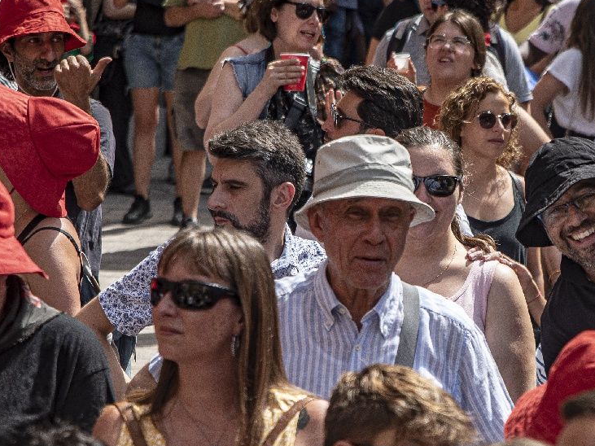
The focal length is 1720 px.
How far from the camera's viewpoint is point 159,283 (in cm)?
383

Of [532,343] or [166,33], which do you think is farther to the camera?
[166,33]

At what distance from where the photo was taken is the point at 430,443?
3.39 metres

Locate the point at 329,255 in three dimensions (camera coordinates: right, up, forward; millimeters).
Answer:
(82, -85, 4432)

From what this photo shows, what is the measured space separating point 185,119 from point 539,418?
6506 mm

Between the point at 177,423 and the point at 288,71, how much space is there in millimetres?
3077

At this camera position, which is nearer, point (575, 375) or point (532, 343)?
point (575, 375)

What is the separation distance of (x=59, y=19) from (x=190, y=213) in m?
3.86

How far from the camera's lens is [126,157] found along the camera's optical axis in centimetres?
1229

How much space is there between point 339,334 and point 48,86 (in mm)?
2316

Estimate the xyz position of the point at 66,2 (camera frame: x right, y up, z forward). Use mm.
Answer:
(-1046, 1004, 7920)

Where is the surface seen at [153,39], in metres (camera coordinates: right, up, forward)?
(-0.91, 1.16, 10.96)

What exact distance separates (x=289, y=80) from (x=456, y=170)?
1.59 meters

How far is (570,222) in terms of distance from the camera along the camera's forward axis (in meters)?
5.10

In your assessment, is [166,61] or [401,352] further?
[166,61]

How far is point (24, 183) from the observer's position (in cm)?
507

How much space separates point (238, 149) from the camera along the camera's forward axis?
5050 mm

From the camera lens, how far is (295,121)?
265 inches

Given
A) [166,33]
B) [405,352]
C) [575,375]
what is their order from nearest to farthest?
[575,375] < [405,352] < [166,33]

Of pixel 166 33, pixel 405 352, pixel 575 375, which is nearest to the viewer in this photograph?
pixel 575 375

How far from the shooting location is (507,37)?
795cm

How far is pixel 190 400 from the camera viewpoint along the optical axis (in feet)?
12.5

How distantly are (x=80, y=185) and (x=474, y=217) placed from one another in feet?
4.83
